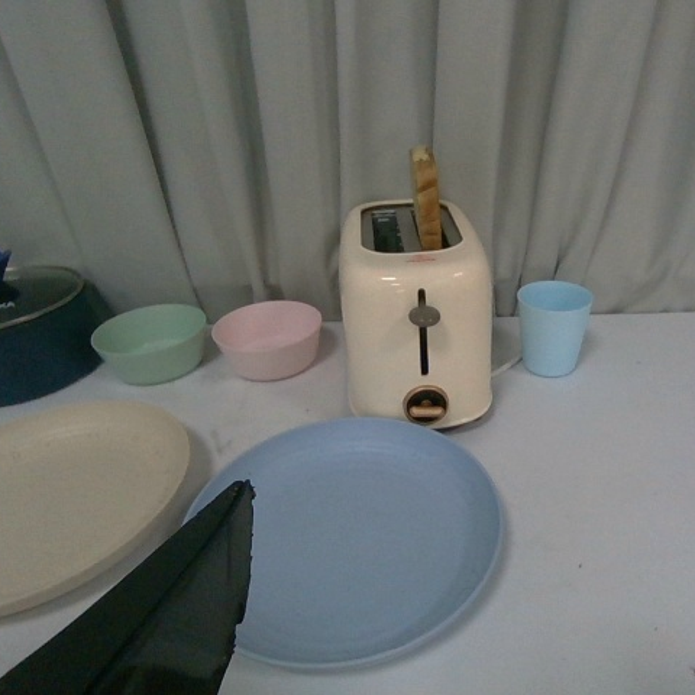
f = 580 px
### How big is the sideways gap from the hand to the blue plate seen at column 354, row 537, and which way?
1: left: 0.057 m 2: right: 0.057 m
1

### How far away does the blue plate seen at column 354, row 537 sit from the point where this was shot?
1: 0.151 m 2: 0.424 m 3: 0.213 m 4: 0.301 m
2

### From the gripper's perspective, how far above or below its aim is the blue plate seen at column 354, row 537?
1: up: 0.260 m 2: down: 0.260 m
2

